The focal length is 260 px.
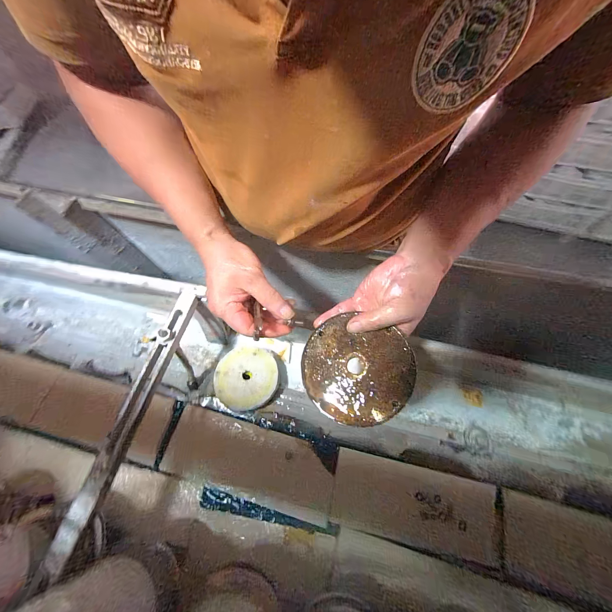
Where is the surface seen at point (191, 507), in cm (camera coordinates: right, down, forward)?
(-19.1, 33.6, 44.2)

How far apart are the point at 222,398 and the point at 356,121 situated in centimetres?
45.7

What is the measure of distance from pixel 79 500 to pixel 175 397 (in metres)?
0.214

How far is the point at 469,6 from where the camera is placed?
0.135 metres

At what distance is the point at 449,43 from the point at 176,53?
163mm

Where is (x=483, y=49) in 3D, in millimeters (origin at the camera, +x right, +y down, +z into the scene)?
(101, -145, 150)

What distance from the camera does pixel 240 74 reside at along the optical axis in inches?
6.66

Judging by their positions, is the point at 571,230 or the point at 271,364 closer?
the point at 271,364

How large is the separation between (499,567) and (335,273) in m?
0.513

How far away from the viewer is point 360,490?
0.448 metres

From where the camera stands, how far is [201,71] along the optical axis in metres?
0.173

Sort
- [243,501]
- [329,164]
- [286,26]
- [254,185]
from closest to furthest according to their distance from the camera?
[286,26] → [329,164] → [254,185] → [243,501]

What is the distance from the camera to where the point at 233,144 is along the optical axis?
0.750ft

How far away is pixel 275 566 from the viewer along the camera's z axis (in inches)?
16.05

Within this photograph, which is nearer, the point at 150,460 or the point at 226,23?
the point at 226,23

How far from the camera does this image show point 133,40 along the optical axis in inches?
6.46

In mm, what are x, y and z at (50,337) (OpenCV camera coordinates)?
(-566, 70, 585)

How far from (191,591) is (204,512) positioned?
0.090 m

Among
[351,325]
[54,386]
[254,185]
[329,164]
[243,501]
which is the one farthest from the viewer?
[54,386]

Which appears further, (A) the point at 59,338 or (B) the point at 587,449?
(A) the point at 59,338

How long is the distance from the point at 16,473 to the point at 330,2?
2.458 feet

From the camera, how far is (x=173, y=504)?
17.43 inches

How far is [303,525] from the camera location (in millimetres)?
430
